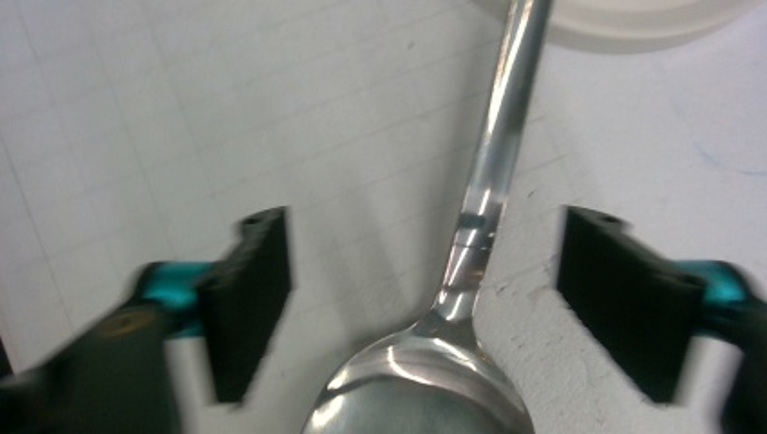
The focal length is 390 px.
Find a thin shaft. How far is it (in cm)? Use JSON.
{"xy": [489, 185], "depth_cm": 16.8}
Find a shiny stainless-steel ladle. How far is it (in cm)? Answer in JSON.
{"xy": [422, 384], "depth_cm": 15.8}
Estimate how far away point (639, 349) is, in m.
0.071
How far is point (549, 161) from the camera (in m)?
0.170
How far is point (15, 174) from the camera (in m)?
0.159
